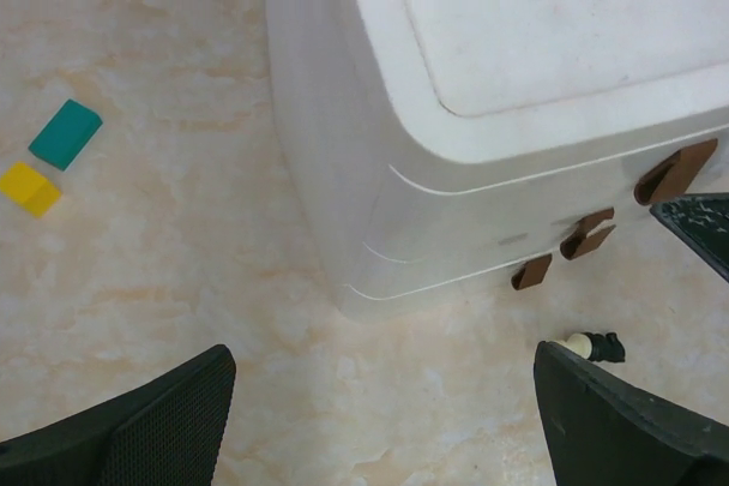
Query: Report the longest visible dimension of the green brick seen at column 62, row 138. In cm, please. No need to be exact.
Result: 5 centimeters
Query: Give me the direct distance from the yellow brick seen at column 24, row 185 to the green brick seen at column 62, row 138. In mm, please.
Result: 50 millimeters
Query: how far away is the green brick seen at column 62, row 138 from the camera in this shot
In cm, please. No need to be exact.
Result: 38 centimeters
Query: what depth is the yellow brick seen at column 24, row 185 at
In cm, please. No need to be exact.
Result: 36 centimeters
